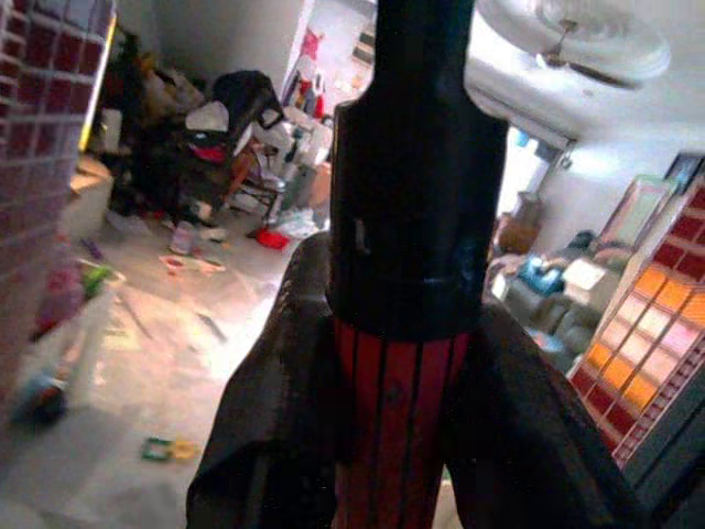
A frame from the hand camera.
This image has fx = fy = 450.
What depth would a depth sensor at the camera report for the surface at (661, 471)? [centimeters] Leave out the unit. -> 67.0
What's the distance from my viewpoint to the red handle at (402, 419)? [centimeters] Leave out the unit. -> 6.6
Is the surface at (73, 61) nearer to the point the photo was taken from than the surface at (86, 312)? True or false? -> True
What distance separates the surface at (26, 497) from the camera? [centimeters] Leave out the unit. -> 91.1
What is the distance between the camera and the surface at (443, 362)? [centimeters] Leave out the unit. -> 6.3
